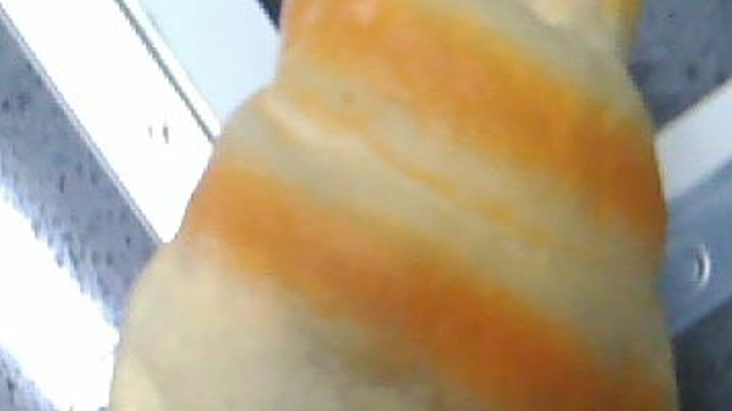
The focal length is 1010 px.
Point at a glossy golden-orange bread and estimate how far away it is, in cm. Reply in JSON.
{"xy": [395, 354], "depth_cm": 10.2}
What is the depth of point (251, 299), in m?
0.103
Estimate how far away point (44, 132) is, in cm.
21.6
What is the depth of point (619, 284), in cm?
11.0
